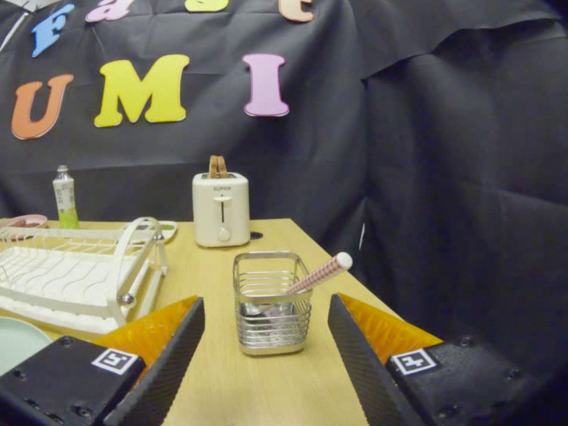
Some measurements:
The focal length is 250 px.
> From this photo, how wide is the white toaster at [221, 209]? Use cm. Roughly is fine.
12 cm
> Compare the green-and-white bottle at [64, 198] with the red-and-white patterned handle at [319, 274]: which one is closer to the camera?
the red-and-white patterned handle
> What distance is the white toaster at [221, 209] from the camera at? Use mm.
524 mm
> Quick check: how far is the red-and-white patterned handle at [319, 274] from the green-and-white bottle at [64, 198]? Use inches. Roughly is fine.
27 in
